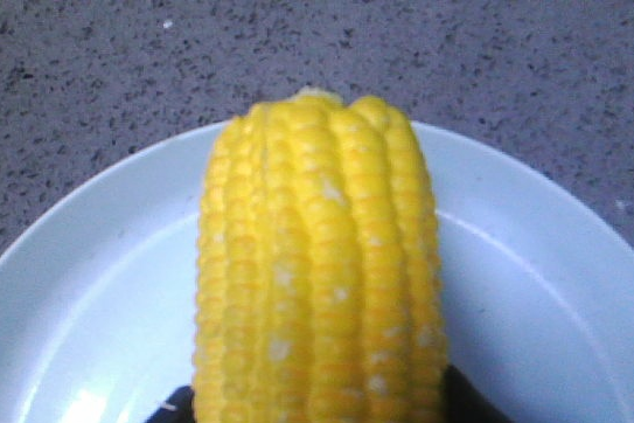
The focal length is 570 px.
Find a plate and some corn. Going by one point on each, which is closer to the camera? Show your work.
Plate: at (70, 344), depth ≈ 15.0 cm
Corn: at (319, 356), depth ≈ 9.2 cm
Compare the depths: 9.2 < 15.0
Answer: corn
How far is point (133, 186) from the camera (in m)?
0.151
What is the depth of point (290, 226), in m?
0.099
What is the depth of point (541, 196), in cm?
14.2
